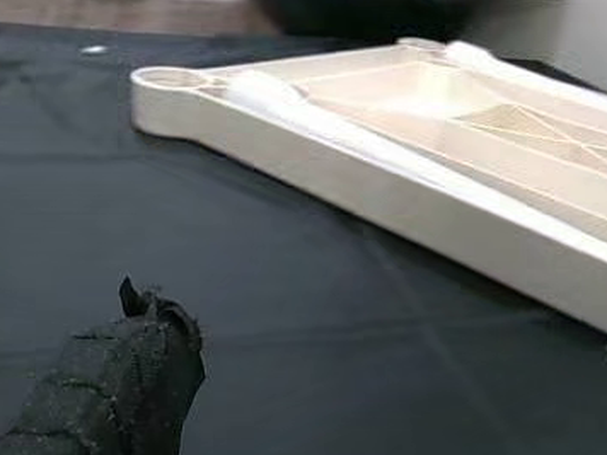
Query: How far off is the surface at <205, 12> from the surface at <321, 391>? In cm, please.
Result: 84.6 centimetres
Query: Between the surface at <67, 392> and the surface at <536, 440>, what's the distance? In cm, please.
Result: 20.5 centimetres
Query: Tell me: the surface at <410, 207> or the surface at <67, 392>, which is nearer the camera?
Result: The surface at <67, 392>
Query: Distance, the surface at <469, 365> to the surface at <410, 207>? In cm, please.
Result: 11.0 centimetres
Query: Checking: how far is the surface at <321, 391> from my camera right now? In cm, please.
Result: 25.4 centimetres
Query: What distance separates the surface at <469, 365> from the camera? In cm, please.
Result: 27.7 centimetres
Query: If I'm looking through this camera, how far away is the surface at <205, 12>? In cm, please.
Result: 100.4 centimetres
